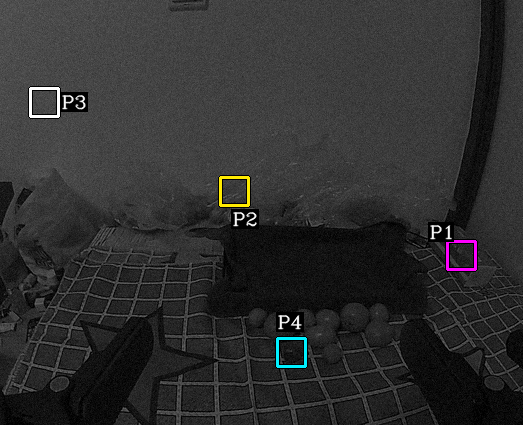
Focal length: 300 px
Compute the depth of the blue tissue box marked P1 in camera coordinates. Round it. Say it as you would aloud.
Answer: forty-nine centimetres
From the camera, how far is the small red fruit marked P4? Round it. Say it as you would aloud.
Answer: thirty-three centimetres
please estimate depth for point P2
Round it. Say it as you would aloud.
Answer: sixty-five centimetres
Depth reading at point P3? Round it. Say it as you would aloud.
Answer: fifty-six centimetres
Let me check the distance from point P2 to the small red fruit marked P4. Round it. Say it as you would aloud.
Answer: forty centimetres
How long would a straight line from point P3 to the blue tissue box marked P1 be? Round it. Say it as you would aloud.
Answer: one hundred one centimetres
